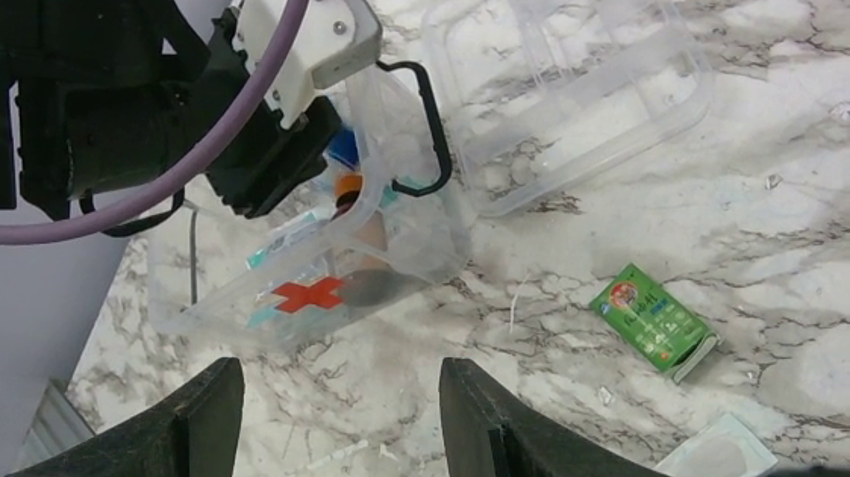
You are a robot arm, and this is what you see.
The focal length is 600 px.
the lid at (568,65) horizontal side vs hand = right
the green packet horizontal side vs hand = right
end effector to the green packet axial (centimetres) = 11.6
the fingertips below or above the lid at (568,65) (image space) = below
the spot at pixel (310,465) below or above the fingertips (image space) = below
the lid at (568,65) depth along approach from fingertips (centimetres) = 30.1
